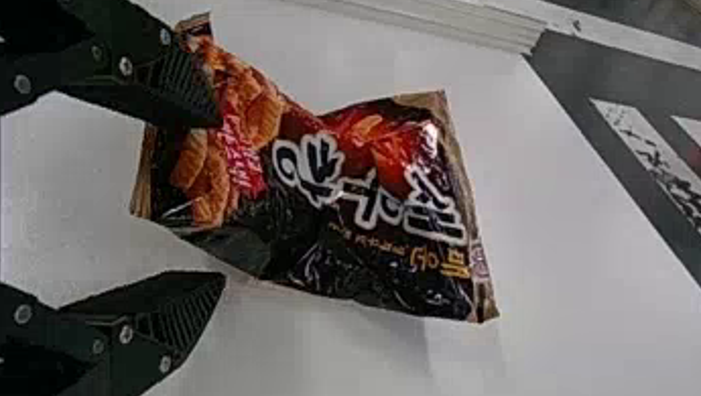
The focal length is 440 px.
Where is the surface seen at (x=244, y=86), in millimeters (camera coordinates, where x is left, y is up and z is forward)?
(52, 55, 219)

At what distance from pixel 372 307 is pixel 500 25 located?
43.7 cm

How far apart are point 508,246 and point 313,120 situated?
0.172m

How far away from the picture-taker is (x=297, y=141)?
22.9 centimetres

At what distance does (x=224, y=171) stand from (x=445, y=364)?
0.153m

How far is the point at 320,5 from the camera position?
465 mm

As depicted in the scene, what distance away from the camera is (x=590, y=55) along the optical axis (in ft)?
9.717

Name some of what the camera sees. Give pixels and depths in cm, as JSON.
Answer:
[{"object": "snack bag", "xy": [336, 210], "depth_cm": 23.0}]

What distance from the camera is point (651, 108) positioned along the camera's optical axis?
8.780 ft

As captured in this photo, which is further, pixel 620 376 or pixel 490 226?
pixel 490 226

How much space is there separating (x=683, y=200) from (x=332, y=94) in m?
2.322

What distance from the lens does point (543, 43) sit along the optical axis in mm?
2815

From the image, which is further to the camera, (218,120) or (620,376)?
(620,376)

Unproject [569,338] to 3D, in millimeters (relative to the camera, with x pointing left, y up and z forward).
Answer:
(-140, -90, 275)

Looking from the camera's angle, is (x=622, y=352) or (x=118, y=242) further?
(x=622, y=352)

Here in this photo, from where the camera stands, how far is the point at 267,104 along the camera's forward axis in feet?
0.727

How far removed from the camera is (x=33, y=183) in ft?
0.758

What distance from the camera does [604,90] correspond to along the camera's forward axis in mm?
2630
